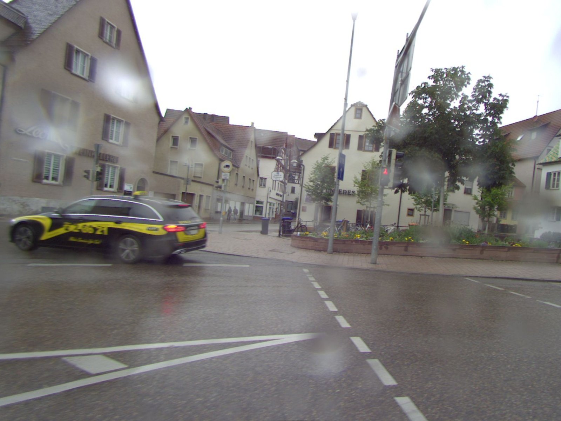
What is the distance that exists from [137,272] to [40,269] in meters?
1.65

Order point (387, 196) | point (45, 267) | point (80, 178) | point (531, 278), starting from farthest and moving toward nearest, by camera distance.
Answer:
1. point (387, 196)
2. point (80, 178)
3. point (531, 278)
4. point (45, 267)

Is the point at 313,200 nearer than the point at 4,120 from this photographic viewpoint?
No

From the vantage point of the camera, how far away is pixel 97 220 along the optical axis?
8.08 metres

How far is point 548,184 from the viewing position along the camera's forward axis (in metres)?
32.8

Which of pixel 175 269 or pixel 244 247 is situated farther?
pixel 244 247

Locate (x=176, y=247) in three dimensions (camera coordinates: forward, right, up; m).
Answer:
(7.55, -2.22, -0.76)

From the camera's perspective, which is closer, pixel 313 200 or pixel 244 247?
pixel 244 247

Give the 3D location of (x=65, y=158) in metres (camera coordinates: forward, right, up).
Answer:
(21.25, -12.72, 2.93)

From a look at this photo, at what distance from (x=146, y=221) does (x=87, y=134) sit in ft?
59.7

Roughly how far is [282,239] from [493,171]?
9041 mm

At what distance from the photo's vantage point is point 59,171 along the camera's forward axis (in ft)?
69.3

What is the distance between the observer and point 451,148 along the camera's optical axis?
14.0 m

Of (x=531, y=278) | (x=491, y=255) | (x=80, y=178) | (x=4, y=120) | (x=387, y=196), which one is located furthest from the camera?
(x=387, y=196)

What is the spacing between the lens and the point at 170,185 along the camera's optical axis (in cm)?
3097

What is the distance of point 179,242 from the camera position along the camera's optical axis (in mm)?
7551

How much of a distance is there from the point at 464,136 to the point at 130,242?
43.5 feet

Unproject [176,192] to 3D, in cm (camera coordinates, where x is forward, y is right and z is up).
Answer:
(3206, -938, 157)

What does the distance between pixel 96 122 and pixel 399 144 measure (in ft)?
62.8

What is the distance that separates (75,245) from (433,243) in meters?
10.6

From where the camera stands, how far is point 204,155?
126 ft

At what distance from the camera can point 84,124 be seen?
22345mm

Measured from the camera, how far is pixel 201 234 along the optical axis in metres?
7.75
